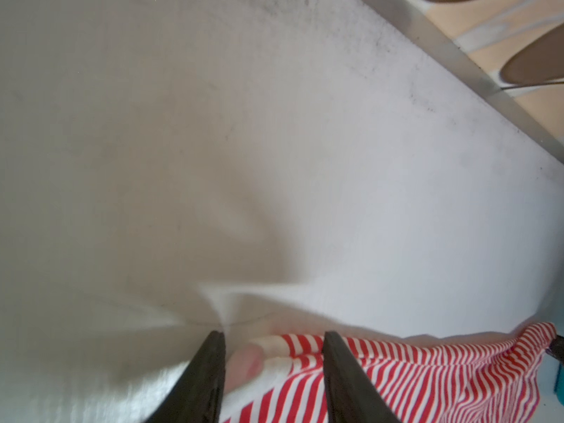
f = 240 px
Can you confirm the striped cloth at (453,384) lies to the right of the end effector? yes
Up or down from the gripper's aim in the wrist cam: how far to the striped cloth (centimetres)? 12.4 cm down
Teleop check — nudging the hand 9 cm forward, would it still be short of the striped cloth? no
